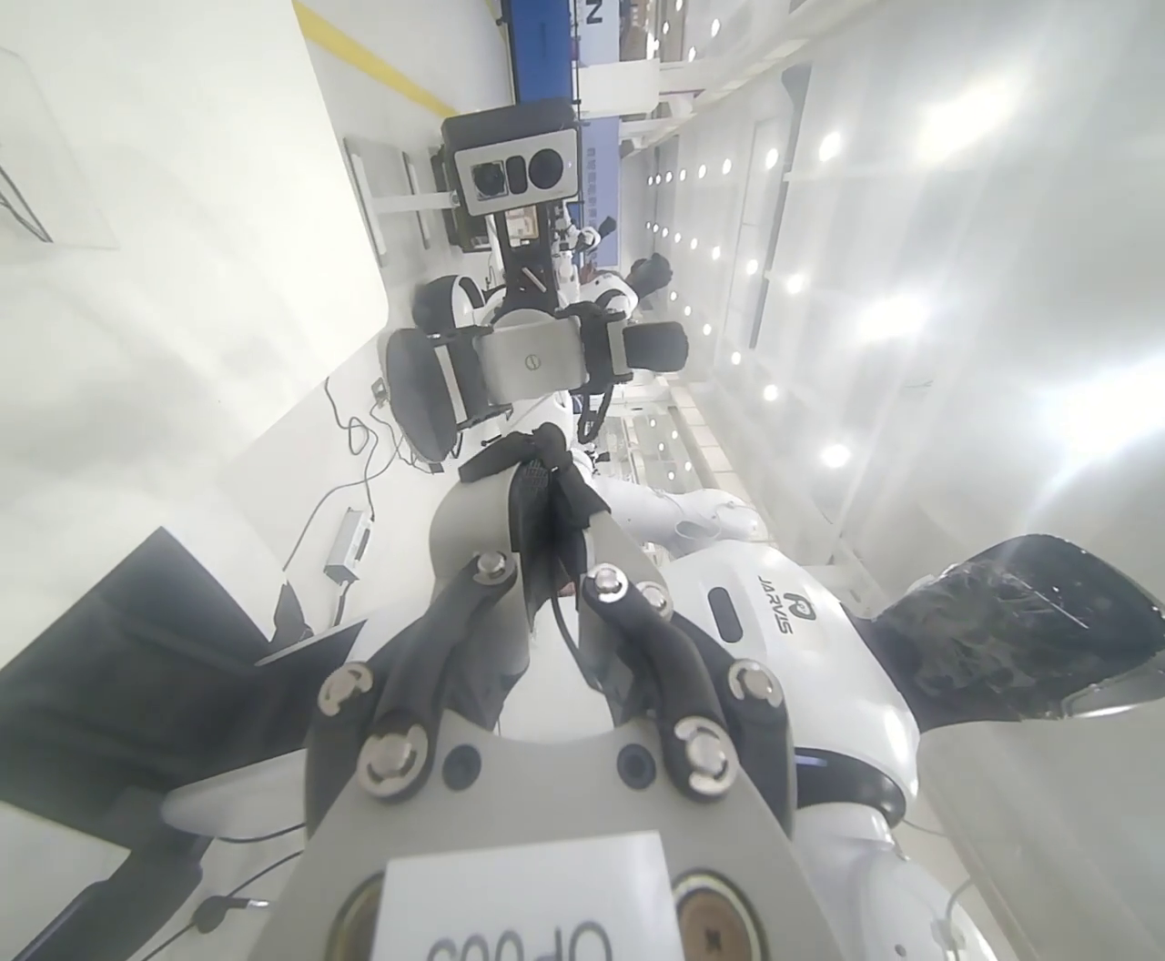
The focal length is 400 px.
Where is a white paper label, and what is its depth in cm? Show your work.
Pixel: (596, 899)
Edges: (382, 896), (672, 896)
Span in pixels = 672 − 382 = 290 px
Physical span ≈ 3.2 cm
Depth = focal length × physical span / span in pixels = 400 × 3.2 / 290 = 4.4 cm
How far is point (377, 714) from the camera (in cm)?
6.3
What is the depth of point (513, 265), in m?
0.266
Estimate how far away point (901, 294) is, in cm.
396.6
